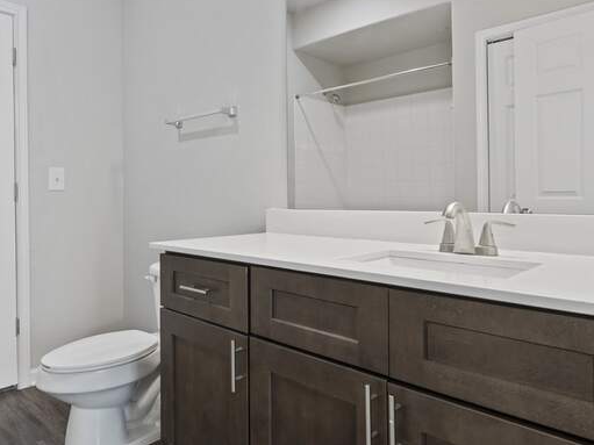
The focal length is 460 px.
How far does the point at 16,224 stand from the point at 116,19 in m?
1.28

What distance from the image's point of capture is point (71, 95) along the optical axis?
2.43 metres

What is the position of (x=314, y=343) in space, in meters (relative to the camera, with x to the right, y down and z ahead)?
(0.04, 0.27, 1.03)

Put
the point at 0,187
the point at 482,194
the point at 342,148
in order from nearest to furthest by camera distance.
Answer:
the point at 482,194 < the point at 342,148 < the point at 0,187

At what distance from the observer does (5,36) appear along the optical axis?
2.20 meters

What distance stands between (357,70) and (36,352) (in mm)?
2082

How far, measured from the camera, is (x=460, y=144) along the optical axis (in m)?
1.39

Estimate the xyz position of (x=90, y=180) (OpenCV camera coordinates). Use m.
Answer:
(-1.15, -0.23, 2.53)

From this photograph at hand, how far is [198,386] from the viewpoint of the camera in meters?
1.32

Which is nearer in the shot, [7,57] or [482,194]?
[482,194]

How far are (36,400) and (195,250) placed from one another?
1.46m

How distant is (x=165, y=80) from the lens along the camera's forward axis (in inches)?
92.7

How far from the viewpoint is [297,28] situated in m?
1.79

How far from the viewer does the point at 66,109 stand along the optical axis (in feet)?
7.93

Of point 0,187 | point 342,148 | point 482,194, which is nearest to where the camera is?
point 482,194

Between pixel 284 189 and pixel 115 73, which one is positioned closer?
pixel 284 189

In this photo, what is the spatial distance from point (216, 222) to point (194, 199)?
19cm

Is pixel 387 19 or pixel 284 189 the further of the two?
pixel 284 189

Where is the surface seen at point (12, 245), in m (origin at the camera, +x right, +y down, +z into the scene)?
(-1.40, 0.11, 2.24)

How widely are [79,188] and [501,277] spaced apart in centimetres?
219

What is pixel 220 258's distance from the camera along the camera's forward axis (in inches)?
49.7

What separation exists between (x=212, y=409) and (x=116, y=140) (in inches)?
73.3

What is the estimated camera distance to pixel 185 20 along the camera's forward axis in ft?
7.30
